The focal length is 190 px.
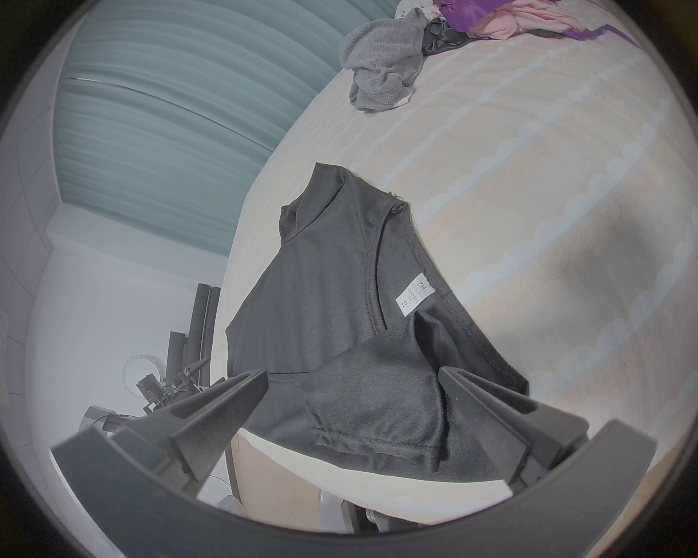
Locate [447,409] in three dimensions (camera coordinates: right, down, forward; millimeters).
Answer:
(62, 81, 95)

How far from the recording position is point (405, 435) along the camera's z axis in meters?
0.102

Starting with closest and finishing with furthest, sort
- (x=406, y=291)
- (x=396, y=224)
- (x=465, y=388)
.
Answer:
1. (x=465, y=388)
2. (x=406, y=291)
3. (x=396, y=224)

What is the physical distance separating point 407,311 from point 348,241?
0.373 feet

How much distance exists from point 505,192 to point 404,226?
0.090 metres

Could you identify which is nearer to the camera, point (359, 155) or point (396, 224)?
point (396, 224)

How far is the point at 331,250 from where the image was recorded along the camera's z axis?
0.239 meters

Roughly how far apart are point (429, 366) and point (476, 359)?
3.0cm

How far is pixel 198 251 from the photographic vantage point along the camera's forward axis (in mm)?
2061

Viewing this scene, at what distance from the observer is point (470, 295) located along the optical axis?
0.383 feet

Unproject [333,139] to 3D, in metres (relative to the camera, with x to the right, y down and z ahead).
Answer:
(-0.033, -0.305, 0.353)

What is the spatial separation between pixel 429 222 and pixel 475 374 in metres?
0.124

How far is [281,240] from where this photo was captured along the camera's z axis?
35.1 cm

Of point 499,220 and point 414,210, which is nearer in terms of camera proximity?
point 499,220

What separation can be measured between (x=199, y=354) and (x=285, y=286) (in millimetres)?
2173

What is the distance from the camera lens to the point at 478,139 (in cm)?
12.9

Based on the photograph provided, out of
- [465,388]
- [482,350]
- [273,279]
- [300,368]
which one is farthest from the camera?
[273,279]

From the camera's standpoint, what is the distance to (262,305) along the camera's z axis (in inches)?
14.46

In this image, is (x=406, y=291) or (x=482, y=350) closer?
(x=482, y=350)

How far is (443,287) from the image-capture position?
130 millimetres

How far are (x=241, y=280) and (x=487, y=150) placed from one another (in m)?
0.658

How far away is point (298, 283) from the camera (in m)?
0.276

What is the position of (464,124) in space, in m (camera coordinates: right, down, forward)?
(0.121, -0.161, 0.141)
